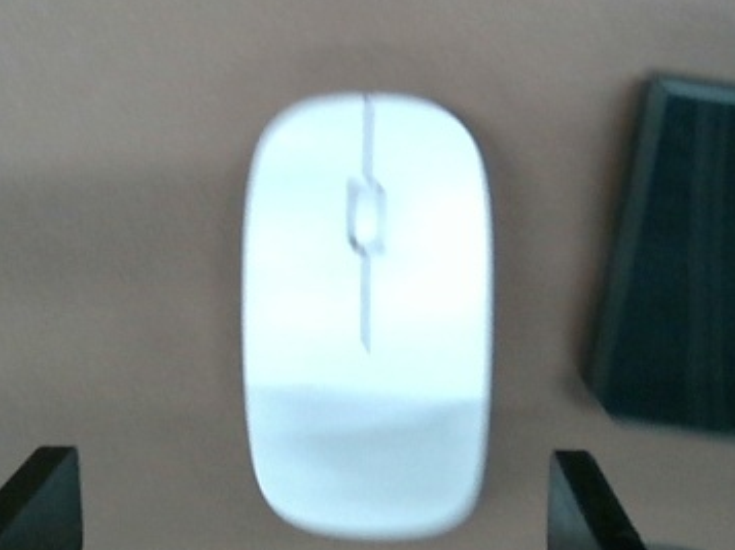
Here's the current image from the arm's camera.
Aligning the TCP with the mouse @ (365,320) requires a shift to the right.
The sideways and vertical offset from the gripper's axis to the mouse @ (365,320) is 1.0 centimetres right and 3.1 centimetres up.
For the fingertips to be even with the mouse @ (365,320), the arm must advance 2.3 centimetres.
